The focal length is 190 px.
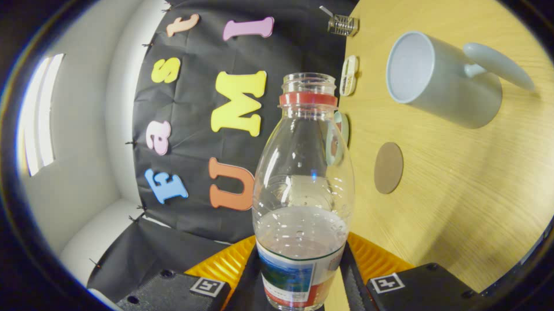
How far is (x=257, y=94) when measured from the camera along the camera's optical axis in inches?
34.67

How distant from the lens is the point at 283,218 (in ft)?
0.312

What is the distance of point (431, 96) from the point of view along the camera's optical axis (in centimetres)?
10.1

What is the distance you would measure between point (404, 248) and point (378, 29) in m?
0.543

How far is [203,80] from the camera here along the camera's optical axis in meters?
0.952

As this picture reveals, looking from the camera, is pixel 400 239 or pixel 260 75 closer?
pixel 400 239

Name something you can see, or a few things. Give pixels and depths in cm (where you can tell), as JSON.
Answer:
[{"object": "wooden table", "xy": [472, 193]}, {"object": "round brown coaster", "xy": [388, 167], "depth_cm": 26.9}, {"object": "white mug", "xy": [443, 83], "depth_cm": 8.6}, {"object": "clear plastic bottle", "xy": [303, 176]}]

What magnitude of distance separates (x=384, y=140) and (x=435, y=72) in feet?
0.772

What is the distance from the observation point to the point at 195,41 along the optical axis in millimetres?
912

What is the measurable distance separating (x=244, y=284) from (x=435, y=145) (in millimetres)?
238

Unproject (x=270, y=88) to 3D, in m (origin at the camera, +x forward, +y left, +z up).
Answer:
(0.857, 0.039, 0.366)

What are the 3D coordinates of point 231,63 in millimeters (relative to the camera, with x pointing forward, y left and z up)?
(886, 254, 560)

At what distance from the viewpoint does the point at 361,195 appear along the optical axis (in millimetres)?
357

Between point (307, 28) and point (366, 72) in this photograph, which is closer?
point (366, 72)

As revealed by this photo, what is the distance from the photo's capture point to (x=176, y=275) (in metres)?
0.067

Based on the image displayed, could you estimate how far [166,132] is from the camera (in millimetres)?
1099

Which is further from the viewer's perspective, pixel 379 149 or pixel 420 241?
pixel 379 149

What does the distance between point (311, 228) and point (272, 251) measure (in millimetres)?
29
